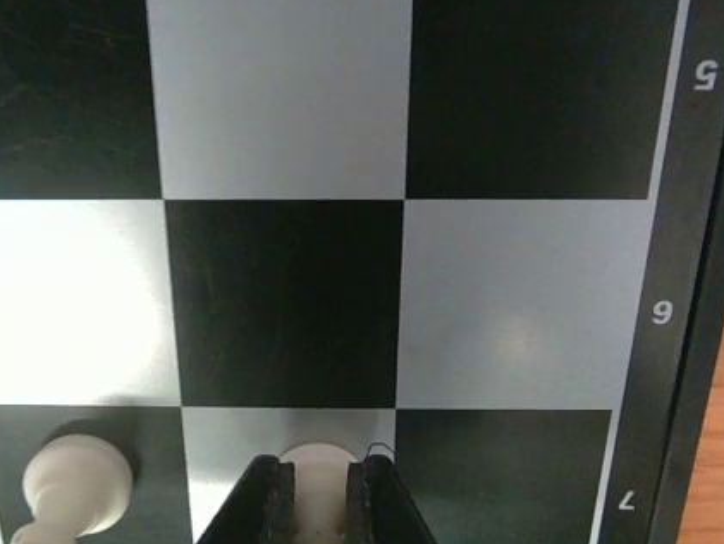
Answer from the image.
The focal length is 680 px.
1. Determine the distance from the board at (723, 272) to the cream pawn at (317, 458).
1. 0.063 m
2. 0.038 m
1. 0.063 m
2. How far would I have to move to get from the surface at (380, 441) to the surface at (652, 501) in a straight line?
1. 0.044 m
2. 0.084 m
1. 0.044 m
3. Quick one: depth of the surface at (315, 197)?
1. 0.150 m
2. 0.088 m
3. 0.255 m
2. 0.088 m
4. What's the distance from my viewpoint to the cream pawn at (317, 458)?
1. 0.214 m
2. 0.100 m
2. 0.100 m
